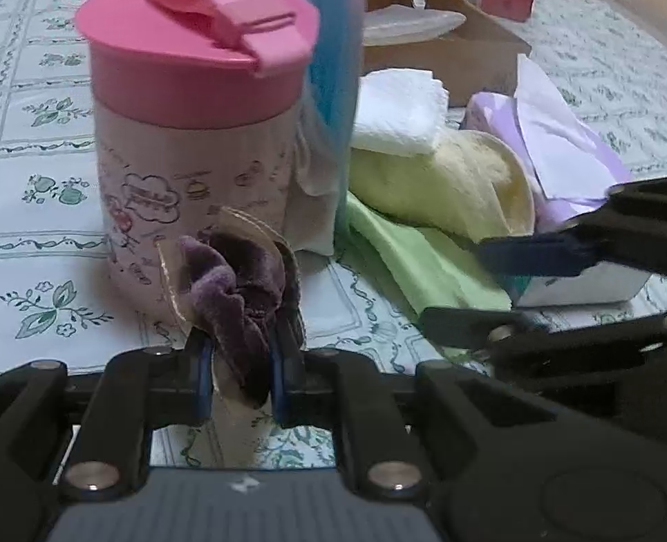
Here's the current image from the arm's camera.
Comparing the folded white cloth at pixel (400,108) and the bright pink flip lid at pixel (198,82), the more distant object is the folded white cloth.
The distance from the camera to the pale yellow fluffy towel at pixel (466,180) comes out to 26 cm.
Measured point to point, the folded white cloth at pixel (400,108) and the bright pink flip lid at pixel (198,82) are 14 cm apart.
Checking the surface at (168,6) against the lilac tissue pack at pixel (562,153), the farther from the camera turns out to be the lilac tissue pack at pixel (562,153).
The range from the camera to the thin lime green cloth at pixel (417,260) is 26 cm.
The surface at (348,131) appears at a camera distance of 21 cm.
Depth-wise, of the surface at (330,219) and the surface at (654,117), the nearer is the surface at (330,219).
